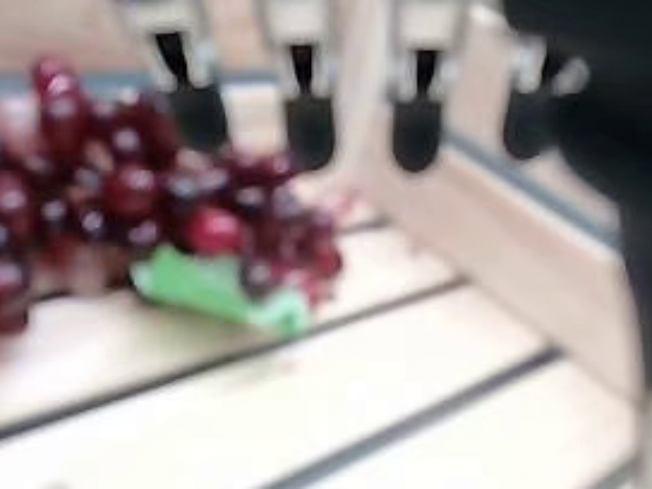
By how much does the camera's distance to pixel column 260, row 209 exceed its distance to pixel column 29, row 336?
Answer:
Pixel column 260, row 209 sits 4.9 cm further back.
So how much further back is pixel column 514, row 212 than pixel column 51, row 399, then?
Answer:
Something like 14.2 cm.
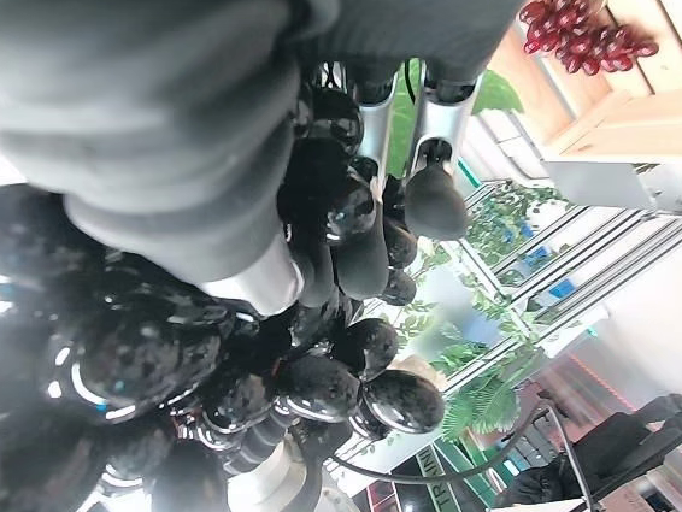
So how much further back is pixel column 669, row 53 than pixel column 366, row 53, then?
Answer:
Something like 29.6 cm.
